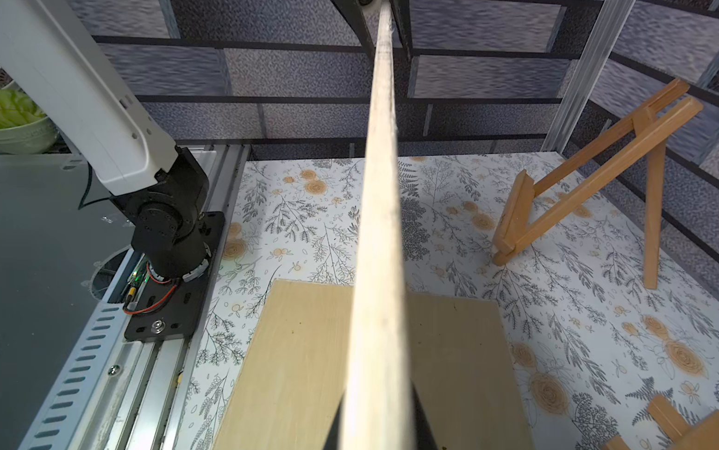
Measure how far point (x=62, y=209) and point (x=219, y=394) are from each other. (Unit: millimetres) 406
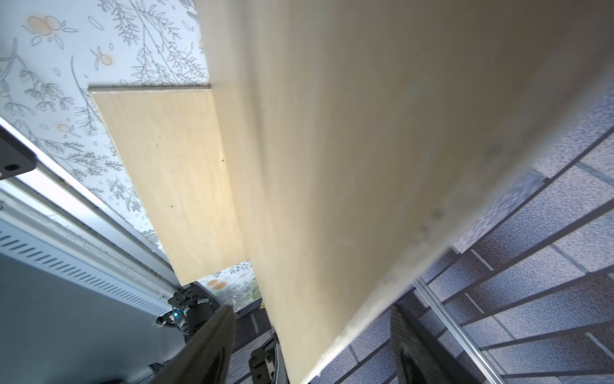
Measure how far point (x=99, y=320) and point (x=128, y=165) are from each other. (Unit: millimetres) 415
